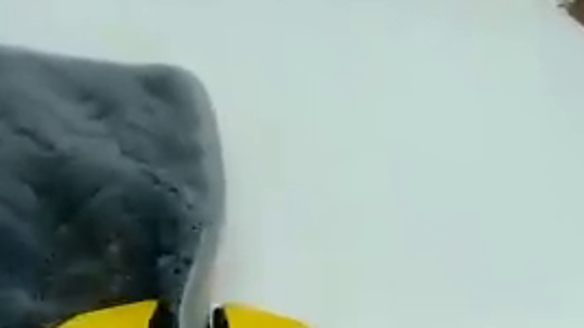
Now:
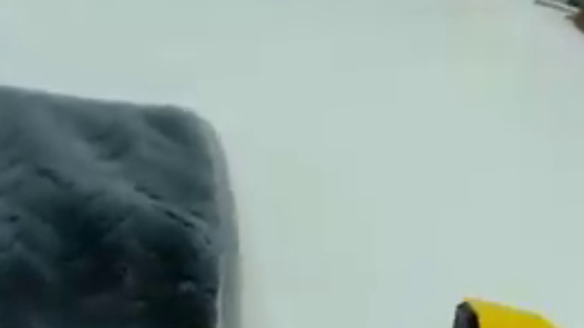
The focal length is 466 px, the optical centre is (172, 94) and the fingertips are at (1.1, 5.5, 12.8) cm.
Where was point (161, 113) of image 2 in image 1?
[153, 73]
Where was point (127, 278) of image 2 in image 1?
[111, 248]
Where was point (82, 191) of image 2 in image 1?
[63, 152]
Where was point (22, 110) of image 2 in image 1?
[8, 67]
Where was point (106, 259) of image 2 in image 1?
[87, 225]
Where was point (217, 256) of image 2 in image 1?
[200, 226]
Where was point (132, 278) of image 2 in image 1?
[116, 248]
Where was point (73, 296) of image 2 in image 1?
[53, 264]
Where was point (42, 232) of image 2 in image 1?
[20, 194]
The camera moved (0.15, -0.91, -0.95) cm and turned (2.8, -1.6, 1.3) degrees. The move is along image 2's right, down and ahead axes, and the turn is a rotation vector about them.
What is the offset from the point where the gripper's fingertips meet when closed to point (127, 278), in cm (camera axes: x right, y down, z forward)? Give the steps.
Same point in image 1: (111, 248)
Lens distortion: too large to triangulate
Estimated depth ≈ 14.4 cm
Right of the camera ≈ -1.5 cm
Down from the camera ≈ 6.1 cm
From the fingertips = (right, down, depth) - fingertips = (-1.5, 6.1, 14.4) - (1.1, 5.5, 12.8) = (-2.6, 0.6, 1.6) cm
Is that point where the fingertips would close? no
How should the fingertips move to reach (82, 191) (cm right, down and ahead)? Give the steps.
Same point in image 1: (63, 152)
Lens distortion: too large to triangulate
Estimated depth ≈ 17.8 cm
Right of the camera = (x - centre x) * depth / focal length = (82 - 172) * 17.8 / 466 = -3.4 cm
Down from the camera = (y - centre y) * depth / focal length = (191 - 94) * 17.8 / 466 = 3.7 cm
From the fingertips = (right, down, depth) - fingertips = (-3.4, 3.7, 17.8) - (1.1, 5.5, 12.8) = (-4.5, -1.8, 5.0) cm
Is that point where the fingertips would close? no
